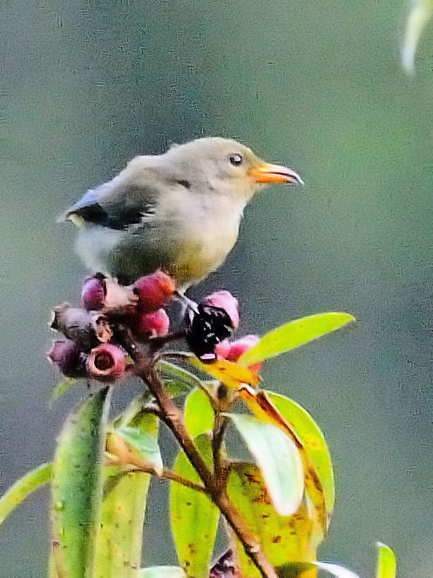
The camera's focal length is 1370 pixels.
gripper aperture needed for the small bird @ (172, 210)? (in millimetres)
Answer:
about 43 millimetres
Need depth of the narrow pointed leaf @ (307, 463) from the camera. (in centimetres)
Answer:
about 38.8 centimetres
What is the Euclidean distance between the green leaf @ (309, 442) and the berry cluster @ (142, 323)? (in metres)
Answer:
about 0.073 metres
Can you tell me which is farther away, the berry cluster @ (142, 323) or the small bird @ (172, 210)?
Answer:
the small bird
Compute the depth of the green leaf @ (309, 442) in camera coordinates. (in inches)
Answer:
about 16.1 inches
